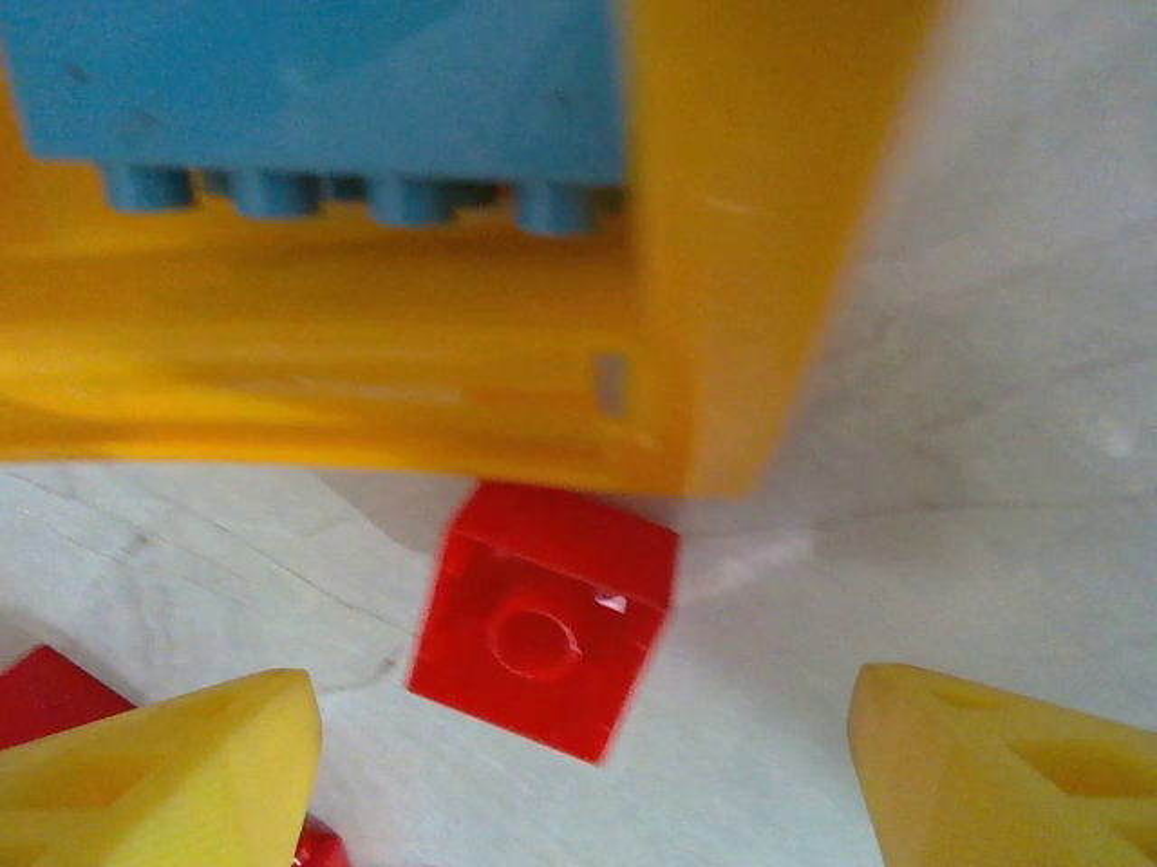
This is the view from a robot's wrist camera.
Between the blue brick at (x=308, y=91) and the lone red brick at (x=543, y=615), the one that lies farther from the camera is the lone red brick.
